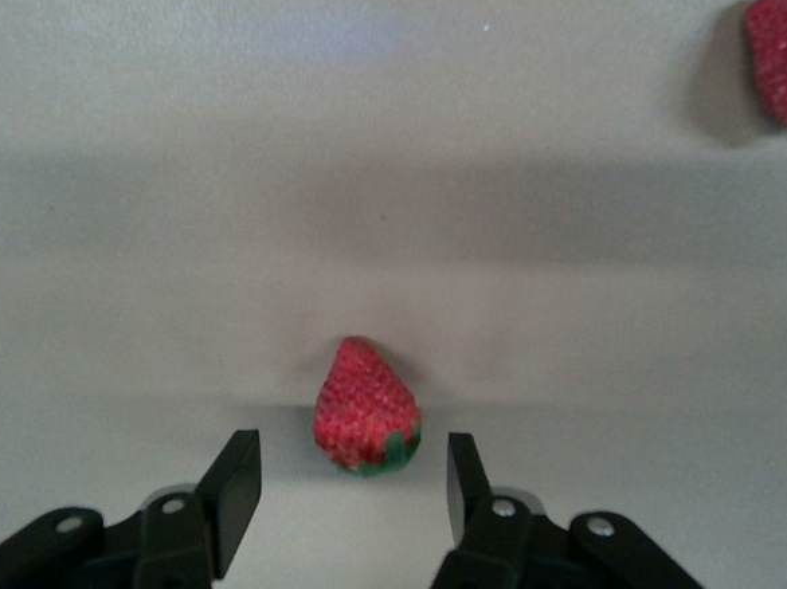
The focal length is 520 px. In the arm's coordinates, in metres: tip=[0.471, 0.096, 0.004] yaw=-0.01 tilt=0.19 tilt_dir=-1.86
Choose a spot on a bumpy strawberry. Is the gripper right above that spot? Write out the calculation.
Bumpy strawberry: pixel (368, 415)
Spot straight below the gripper: (357, 458)
Offset right in the picture: about 0.005 m
Offset up in the picture: about 0.023 m
Picture right, in the arm's axes = (cos(yaw), sin(yaw)) = (cos(-0.01), sin(-0.01)) = (1.000, -0.010)
Picture up, in the arm's axes = (-sin(yaw), cos(yaw)) = (0.010, 1.000)
Move = offset right * picture right + offset up * picture up = 0.005 * (1.000, -0.010) + 0.023 * (0.010, 1.000) = (0.005, 0.023) m
New position = tip + move = (0.471, 0.096) + (0.005, 0.023) = (0.476, 0.119) m
Distance to move = sqrt(0.005^2 + 0.023^2) = 0.024 m
Lined up (within 0.02 m)? 0.024 >= 0.02, so no
